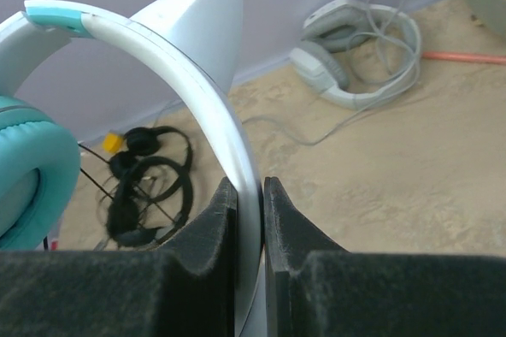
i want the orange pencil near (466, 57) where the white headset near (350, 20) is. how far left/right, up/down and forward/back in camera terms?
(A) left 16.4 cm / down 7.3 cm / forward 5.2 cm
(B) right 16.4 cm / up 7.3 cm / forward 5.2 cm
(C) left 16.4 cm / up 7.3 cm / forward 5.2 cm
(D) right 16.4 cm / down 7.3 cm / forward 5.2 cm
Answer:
C
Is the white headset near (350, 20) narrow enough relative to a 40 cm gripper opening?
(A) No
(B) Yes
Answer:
B
